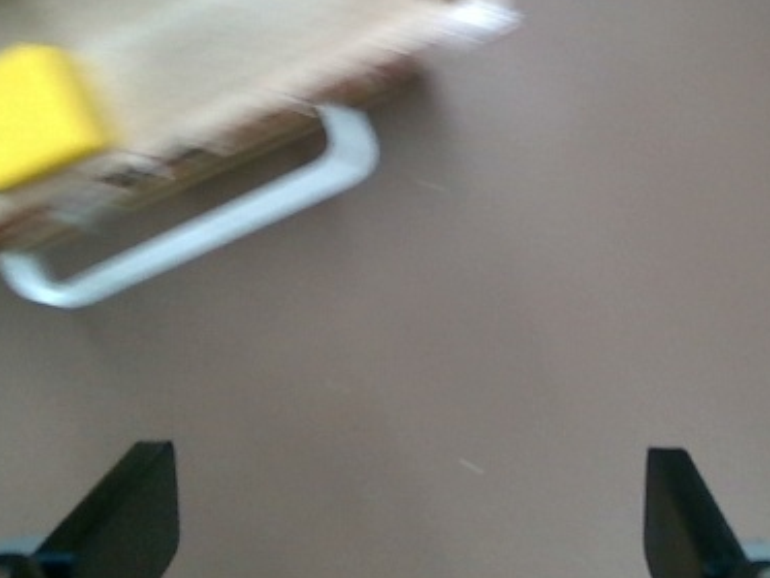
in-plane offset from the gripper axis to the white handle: 1.8 inches left, 1.7 inches up
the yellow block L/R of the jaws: left
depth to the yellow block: 13.8 inches
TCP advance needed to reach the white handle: 9.3 inches
